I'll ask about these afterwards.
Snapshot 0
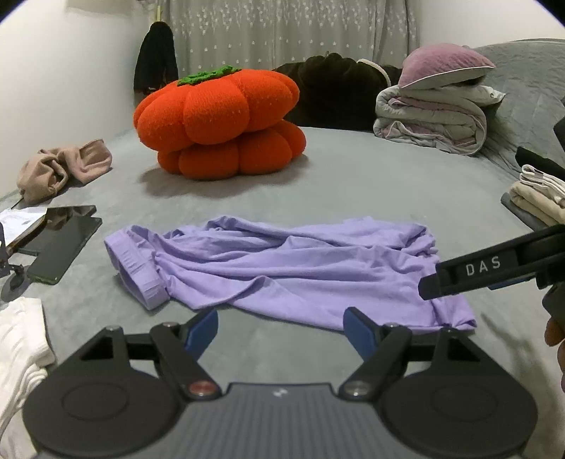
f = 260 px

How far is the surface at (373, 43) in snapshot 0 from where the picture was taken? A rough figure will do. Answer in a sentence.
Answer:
The depth is 1767 mm.
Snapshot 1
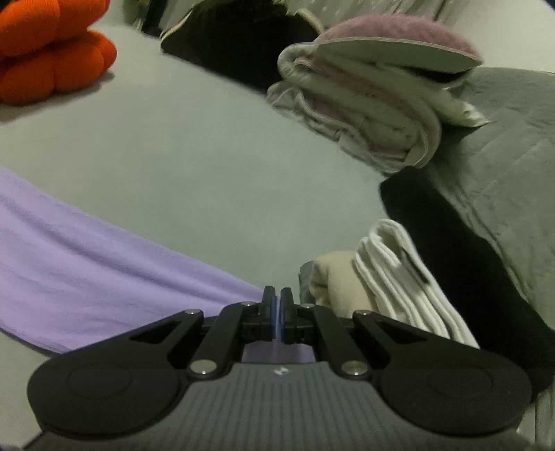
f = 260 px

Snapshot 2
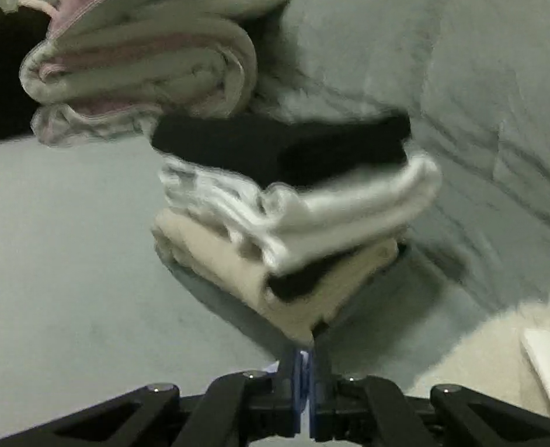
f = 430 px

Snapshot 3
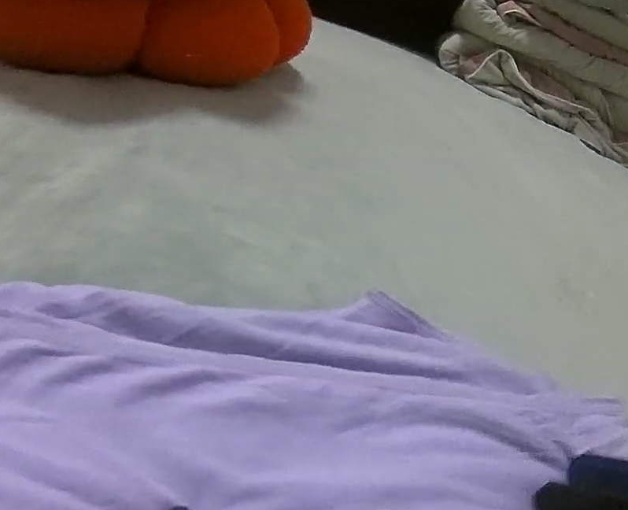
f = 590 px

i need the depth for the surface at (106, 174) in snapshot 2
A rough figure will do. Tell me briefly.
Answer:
About 686 mm.
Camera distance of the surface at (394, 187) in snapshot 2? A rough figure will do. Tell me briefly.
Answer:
Roughly 306 mm.
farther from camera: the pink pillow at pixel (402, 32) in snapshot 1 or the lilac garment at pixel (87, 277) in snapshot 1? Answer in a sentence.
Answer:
The pink pillow is further away.
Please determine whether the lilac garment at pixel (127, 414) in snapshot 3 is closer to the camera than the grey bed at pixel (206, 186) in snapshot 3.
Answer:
yep
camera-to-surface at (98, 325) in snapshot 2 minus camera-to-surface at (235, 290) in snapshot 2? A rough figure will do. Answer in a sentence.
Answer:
The surface at (98, 325) in snapshot 2 is farther by 49 mm.
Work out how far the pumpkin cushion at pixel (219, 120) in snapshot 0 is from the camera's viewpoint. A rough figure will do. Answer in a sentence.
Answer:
Its depth is about 413 mm.
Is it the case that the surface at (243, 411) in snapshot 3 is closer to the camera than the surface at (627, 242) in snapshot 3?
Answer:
yep
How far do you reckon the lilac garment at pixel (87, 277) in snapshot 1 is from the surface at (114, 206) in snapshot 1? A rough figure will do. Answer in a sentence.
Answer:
The distance is about 92 mm.
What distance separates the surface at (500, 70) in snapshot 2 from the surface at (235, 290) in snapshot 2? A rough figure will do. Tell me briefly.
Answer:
Just about 355 mm.
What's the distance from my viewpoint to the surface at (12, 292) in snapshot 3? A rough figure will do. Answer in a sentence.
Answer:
The surface at (12, 292) in snapshot 3 sits about 178 mm away.
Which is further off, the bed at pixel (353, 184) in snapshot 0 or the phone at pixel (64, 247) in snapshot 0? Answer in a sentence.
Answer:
The bed, it's more distant.
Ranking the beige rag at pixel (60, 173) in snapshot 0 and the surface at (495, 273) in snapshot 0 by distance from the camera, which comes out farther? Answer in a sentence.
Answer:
I'd go with the beige rag at pixel (60, 173) in snapshot 0.
